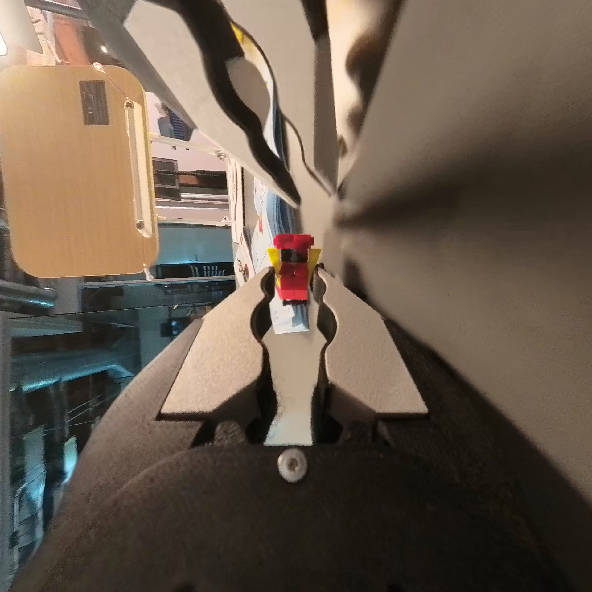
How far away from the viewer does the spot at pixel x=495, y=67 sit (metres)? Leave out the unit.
0.065
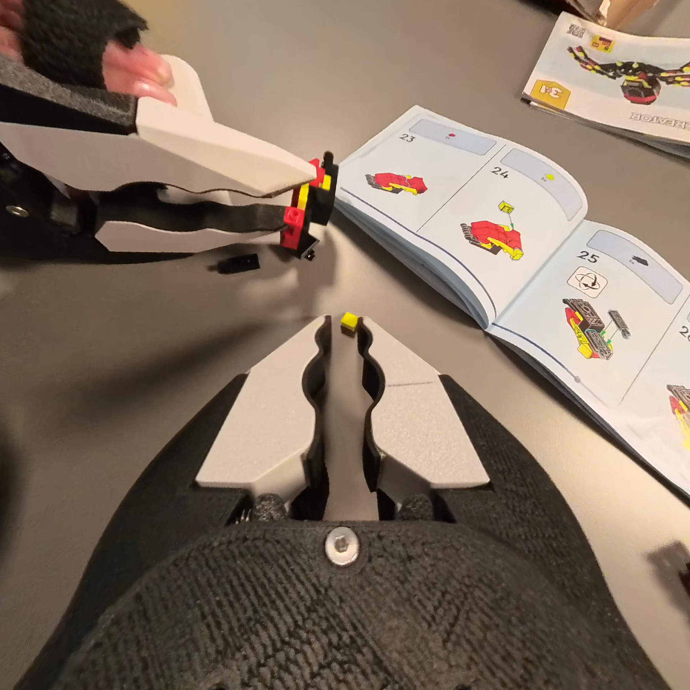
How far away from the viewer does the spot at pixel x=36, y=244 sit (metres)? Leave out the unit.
0.132
